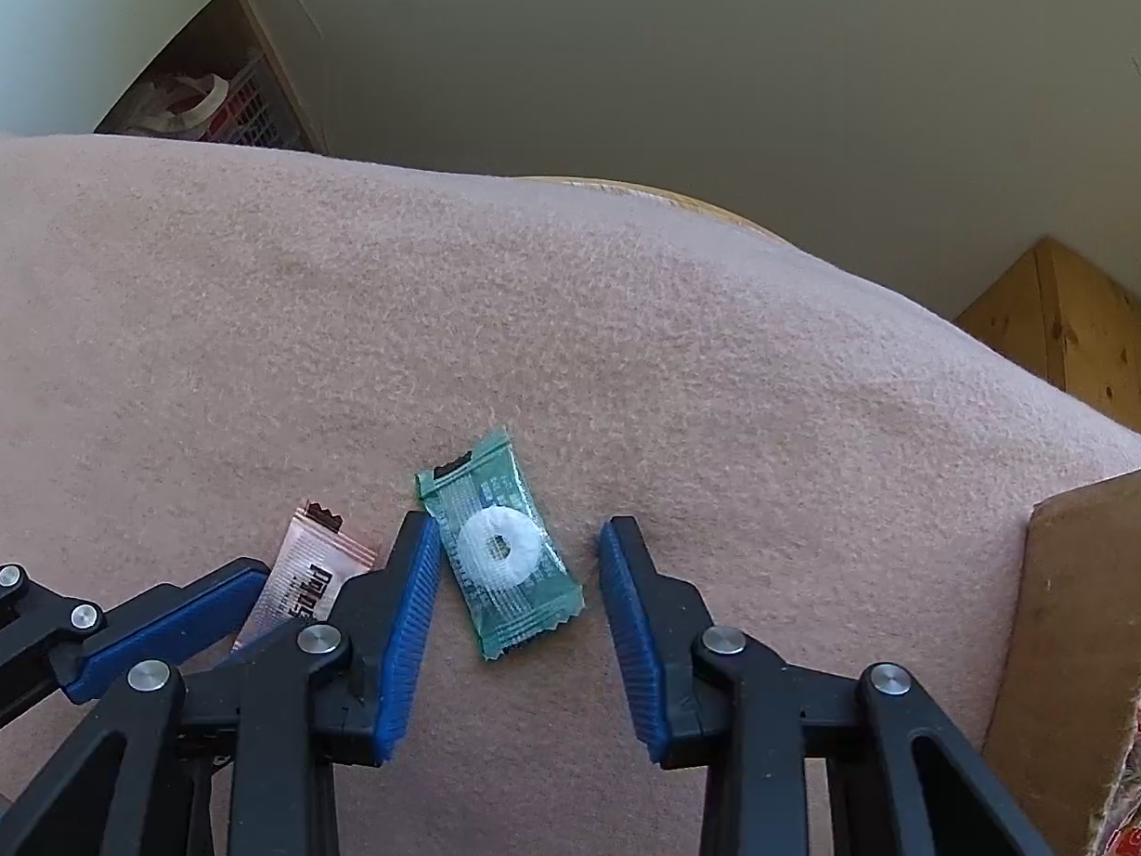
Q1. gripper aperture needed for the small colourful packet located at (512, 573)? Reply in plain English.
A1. To fit around the small colourful packet located at (512, 573), the fingers should spread 0.022 meters.

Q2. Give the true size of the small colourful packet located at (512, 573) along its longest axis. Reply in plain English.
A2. The object referred to as the small colourful packet located at (512, 573) is roughly 0.044 meters long.

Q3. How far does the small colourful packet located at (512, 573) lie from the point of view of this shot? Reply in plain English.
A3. The small colourful packet located at (512, 573) lies at roughly 0.121 meters from the camera.

